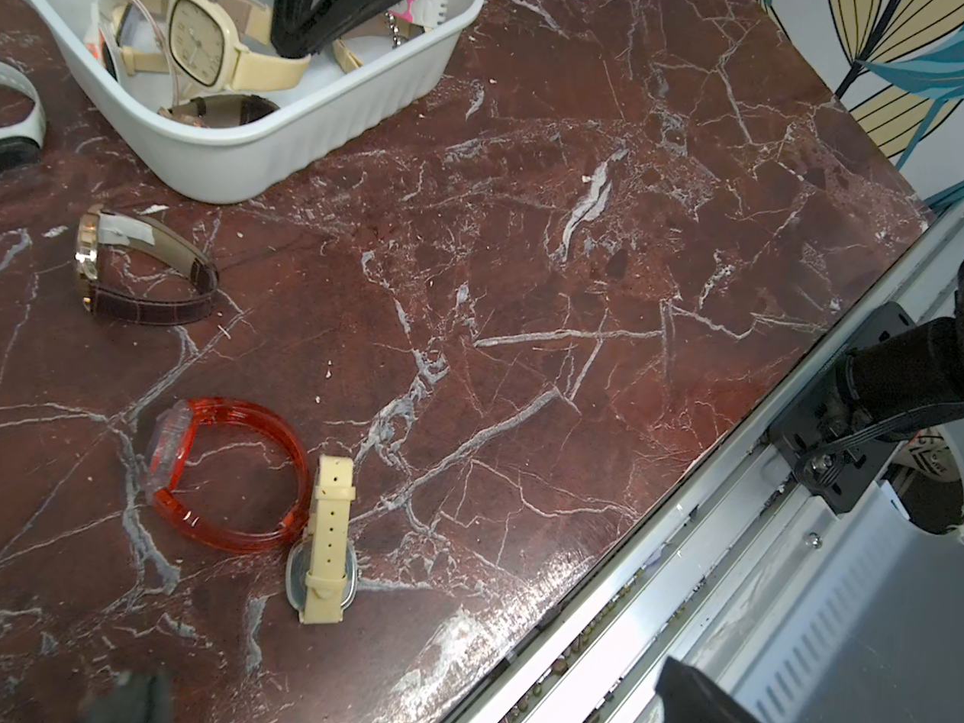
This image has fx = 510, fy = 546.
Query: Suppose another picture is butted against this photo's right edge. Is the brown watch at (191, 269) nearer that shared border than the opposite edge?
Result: no
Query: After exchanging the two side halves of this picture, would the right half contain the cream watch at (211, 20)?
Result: yes
